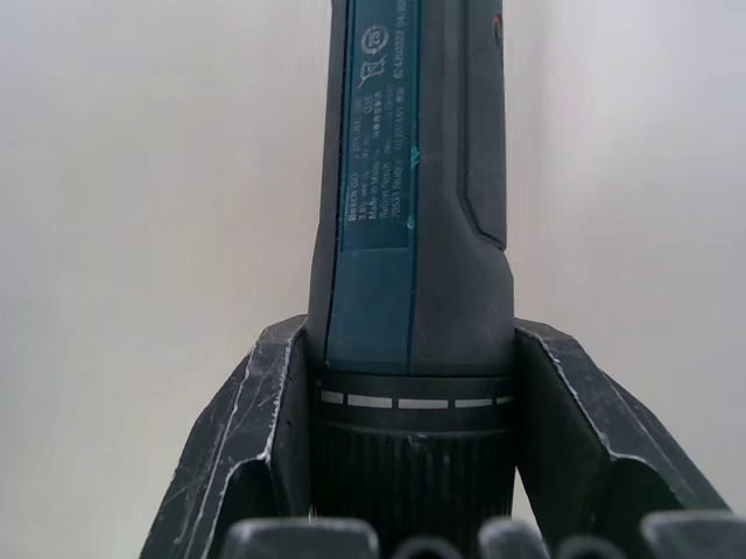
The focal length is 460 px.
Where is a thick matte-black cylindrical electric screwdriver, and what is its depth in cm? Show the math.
Pixel: (410, 325)
Endpoints: (312, 276), (511, 276)
Size in the image = 511 − 312 = 199 px
Actual size ≈ 3.3 cm
Depth = focal length × actual size / size in the image = 460 × 3.3 / 199 = 7.6 cm
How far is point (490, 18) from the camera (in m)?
0.08
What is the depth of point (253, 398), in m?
0.07
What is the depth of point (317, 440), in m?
0.07
